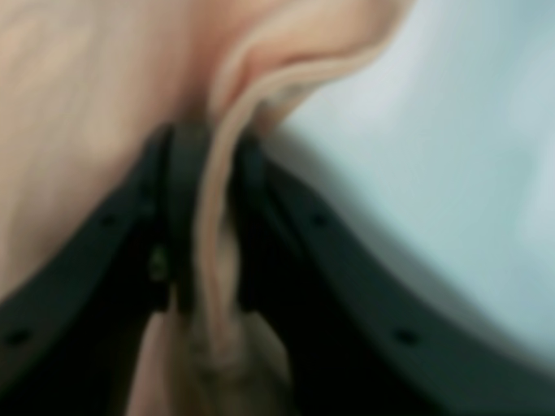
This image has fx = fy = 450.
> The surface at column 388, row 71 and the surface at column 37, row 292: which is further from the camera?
the surface at column 388, row 71
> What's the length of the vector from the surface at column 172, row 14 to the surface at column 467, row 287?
106 mm
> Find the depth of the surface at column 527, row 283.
114 mm
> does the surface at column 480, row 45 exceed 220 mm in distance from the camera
no
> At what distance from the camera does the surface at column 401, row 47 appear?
112 mm
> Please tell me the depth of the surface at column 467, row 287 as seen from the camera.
116 mm
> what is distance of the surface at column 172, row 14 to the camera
121 mm
